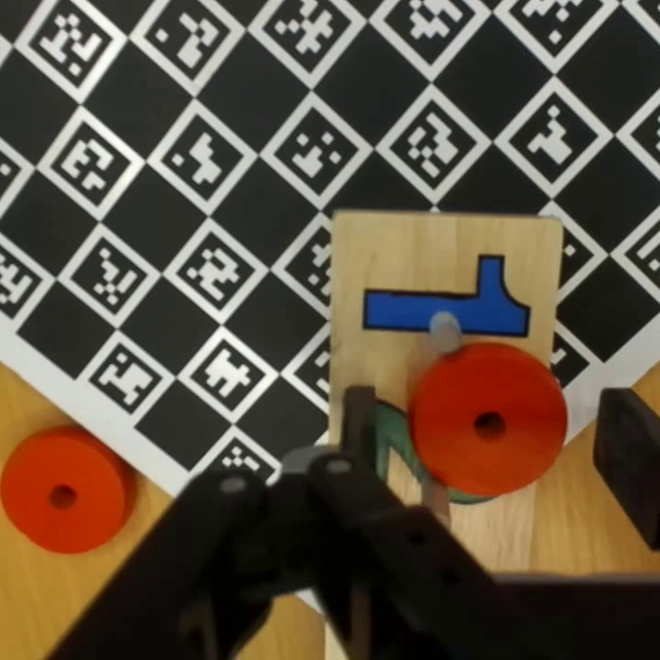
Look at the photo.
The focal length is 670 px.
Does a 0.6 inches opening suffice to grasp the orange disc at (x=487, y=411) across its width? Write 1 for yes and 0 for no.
0

